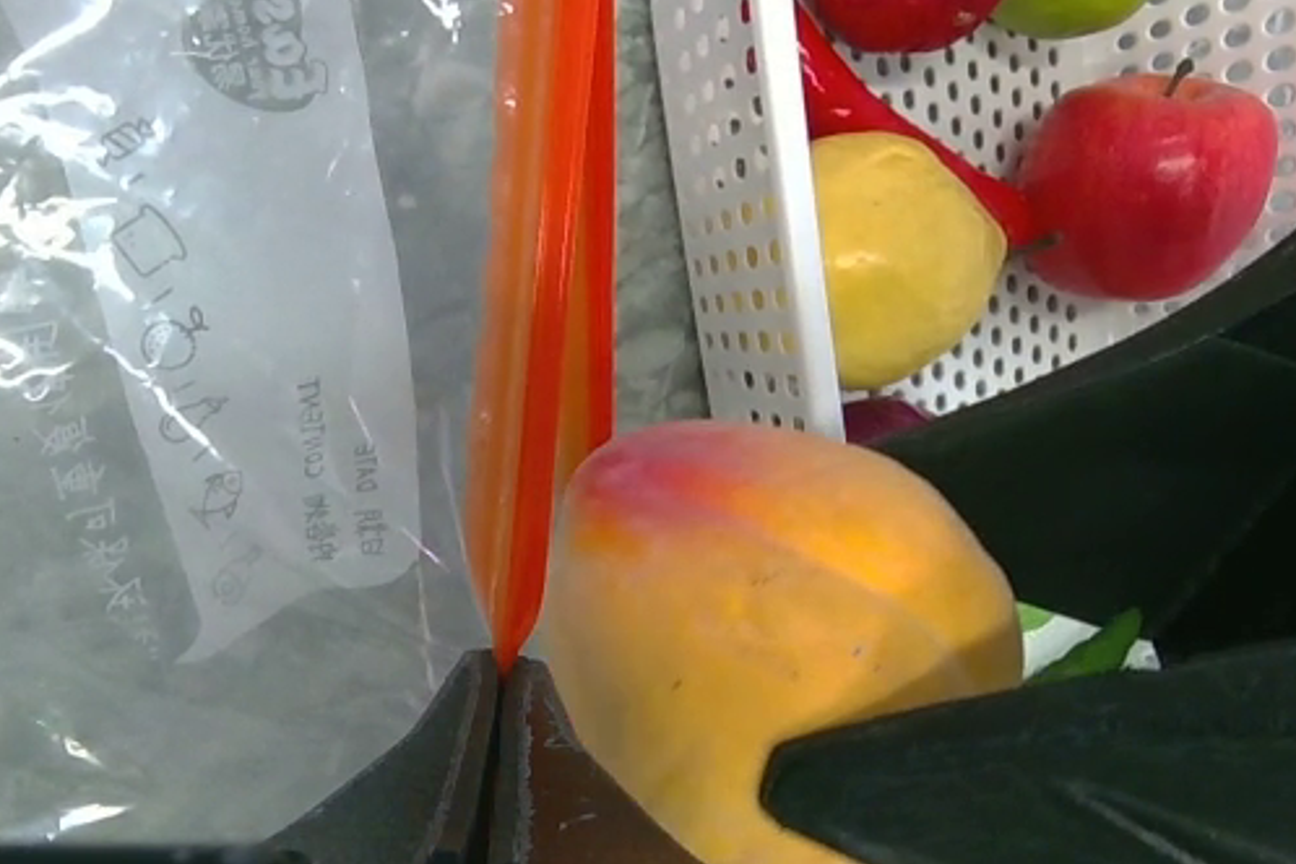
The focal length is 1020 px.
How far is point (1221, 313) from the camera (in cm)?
16.8
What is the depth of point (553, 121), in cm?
13.4
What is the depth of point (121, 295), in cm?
25.8
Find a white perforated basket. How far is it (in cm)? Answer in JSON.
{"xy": [1268, 3], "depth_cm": 33.7}
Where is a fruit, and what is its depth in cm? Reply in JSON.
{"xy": [1146, 173], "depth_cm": 31.8}
